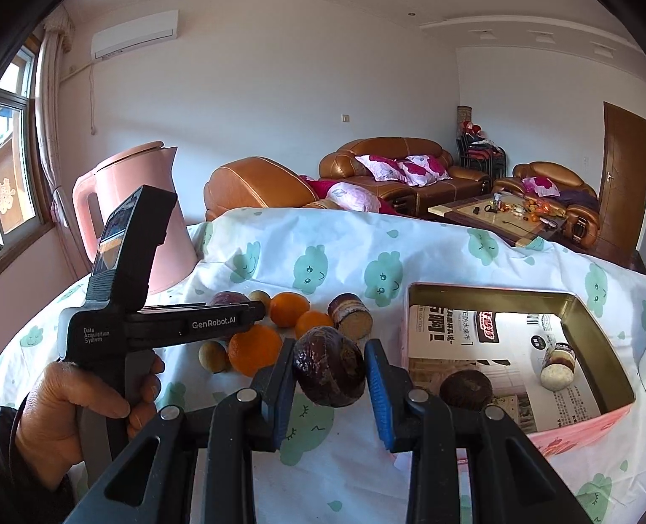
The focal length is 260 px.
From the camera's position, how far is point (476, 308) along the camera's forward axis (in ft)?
0.728

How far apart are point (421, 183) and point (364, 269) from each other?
2431 millimetres

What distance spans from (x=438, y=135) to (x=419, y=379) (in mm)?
4224

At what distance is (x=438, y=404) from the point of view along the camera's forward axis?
65 mm

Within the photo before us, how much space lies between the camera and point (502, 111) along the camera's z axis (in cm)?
289.2

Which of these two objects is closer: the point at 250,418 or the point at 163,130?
the point at 250,418

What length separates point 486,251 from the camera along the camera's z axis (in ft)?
0.815

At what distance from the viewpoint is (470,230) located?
27.1 centimetres

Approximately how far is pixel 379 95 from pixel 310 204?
2.470m

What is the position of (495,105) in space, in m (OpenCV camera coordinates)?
(2.775, -2.638, 2.963)

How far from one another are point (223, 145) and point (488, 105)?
405.9 centimetres

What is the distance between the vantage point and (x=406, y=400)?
70 millimetres

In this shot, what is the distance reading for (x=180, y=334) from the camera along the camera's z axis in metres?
0.127

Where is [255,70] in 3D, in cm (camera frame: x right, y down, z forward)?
(-64.7, -182.6, 189.6)

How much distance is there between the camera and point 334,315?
22.7 centimetres

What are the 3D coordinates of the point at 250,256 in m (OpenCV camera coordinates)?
(-0.102, -0.008, 0.356)

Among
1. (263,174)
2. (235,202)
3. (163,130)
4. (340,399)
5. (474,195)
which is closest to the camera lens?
(340,399)

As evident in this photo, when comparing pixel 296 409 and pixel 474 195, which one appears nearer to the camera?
pixel 296 409

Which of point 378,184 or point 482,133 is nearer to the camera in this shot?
point 378,184

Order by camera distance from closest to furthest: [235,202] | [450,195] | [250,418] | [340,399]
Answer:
[250,418], [340,399], [235,202], [450,195]

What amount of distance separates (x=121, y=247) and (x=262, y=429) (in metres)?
0.125

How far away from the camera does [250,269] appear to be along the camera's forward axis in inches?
13.73

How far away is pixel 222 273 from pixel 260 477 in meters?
0.266
